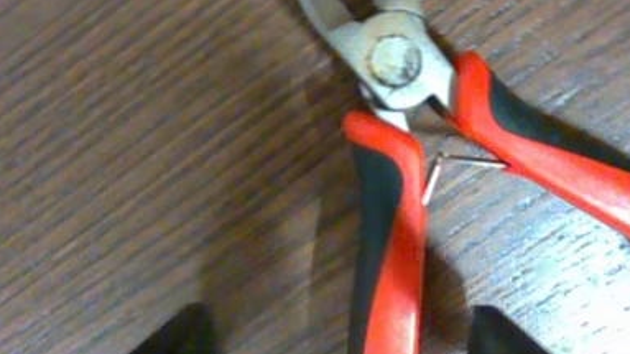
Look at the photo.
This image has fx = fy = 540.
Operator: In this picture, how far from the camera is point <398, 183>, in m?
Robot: I'd say 0.084m.
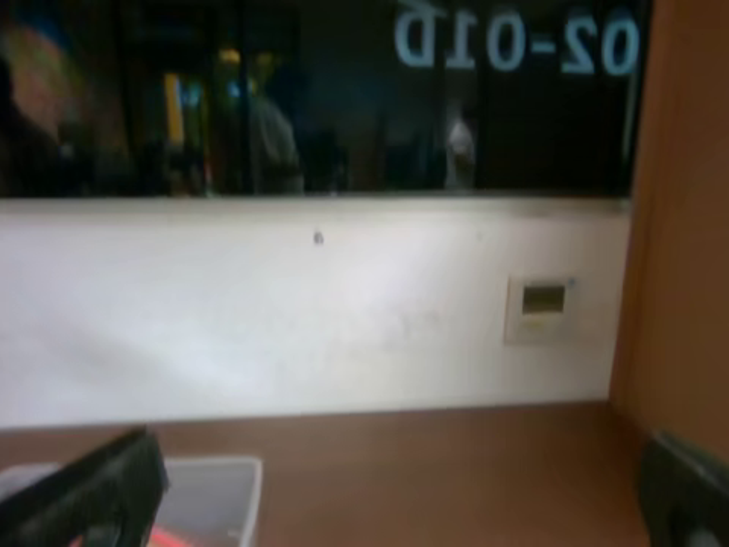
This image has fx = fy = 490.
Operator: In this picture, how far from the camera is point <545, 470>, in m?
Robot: I'd say 0.758m.
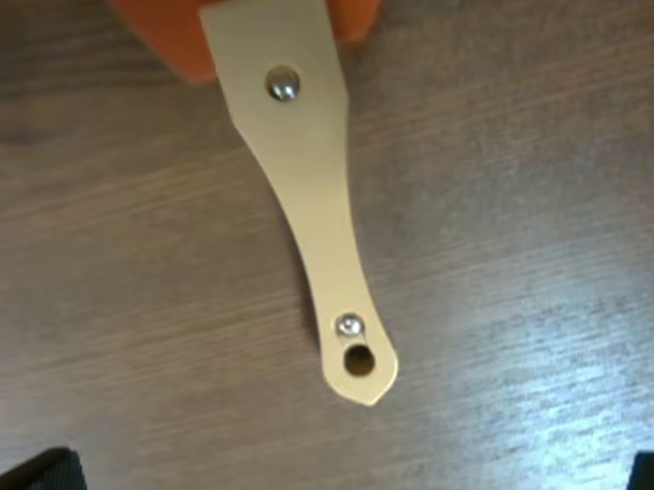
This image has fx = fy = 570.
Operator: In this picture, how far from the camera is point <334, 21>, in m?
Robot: I'd say 0.157m.
